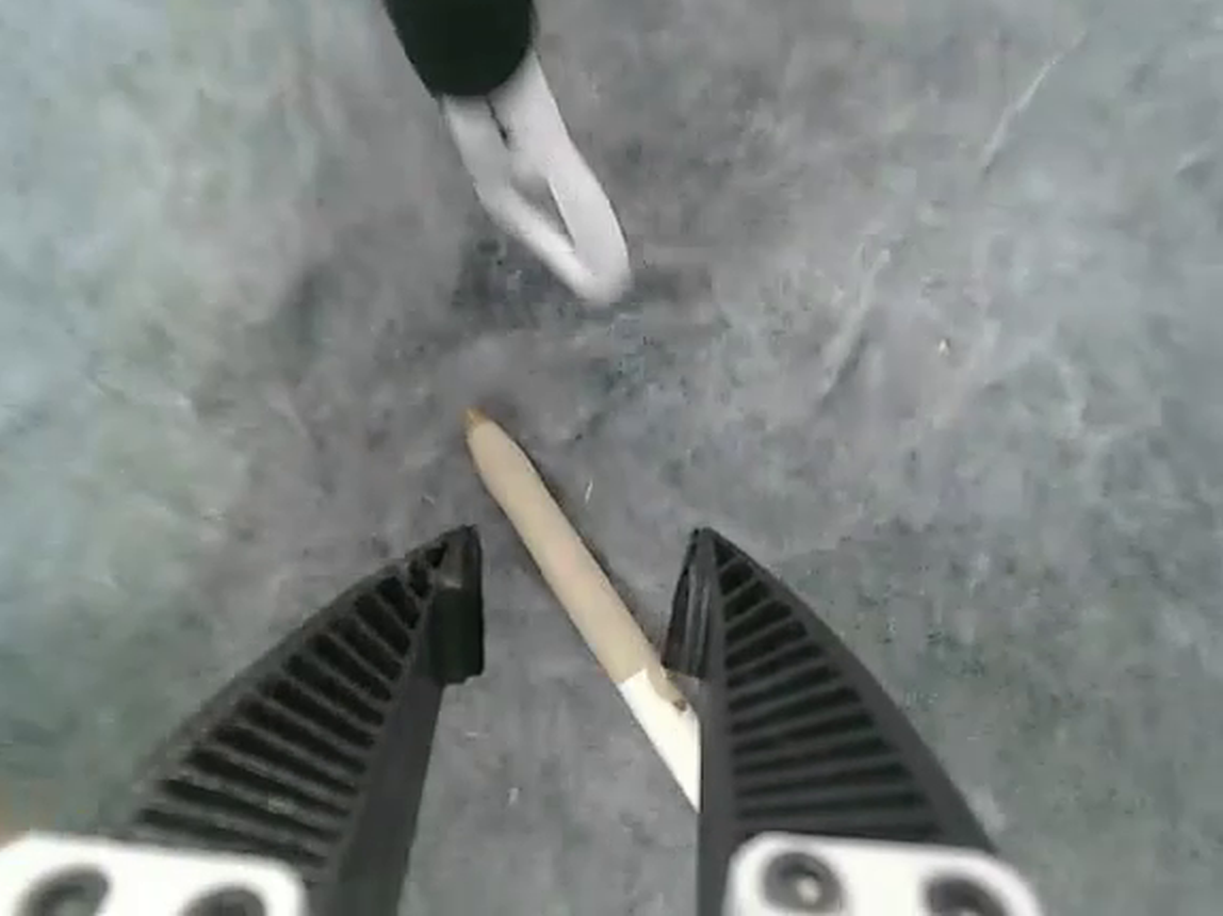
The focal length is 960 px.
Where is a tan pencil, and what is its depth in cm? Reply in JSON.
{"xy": [537, 525], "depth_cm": 20.9}
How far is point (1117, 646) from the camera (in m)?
0.199
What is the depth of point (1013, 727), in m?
0.199
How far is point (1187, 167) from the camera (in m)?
0.212
